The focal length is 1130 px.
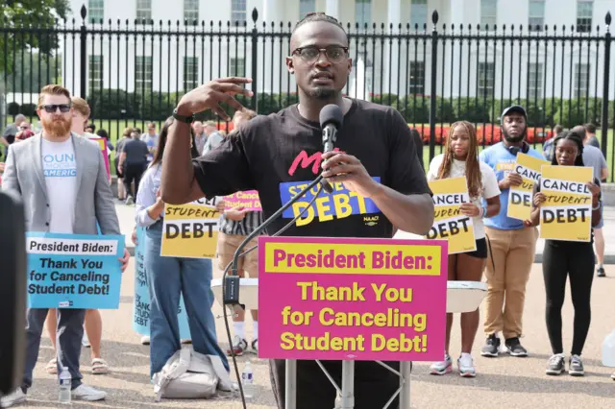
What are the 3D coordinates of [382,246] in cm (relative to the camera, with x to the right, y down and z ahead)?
(23, 13, 350)

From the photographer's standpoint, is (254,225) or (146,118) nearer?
(254,225)

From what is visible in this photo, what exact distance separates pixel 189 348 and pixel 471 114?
136 ft

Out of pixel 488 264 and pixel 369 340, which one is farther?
pixel 488 264

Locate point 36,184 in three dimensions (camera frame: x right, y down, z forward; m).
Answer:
(-1.71, -0.12, 7.11)

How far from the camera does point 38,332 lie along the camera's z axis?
709 centimetres

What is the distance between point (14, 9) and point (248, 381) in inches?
1040

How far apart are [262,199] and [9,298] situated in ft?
7.85

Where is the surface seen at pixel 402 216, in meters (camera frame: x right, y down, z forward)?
(0.31, 0.04, 3.74)

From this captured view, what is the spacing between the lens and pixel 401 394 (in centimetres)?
387

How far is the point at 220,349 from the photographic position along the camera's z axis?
7.62 m

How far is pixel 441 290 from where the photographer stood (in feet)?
11.6

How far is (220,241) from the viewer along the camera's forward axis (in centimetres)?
889

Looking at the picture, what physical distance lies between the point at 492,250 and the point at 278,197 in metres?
5.16

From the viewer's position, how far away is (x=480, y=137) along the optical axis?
34094 mm

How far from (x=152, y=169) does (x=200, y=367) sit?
1.38 metres

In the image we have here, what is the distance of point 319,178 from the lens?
135 inches

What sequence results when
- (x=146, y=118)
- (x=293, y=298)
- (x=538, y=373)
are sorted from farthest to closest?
(x=146, y=118) → (x=538, y=373) → (x=293, y=298)

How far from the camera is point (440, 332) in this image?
3.53 meters

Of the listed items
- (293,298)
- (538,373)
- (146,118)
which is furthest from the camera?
(146,118)

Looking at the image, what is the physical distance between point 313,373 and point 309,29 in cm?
122

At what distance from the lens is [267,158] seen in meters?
4.05
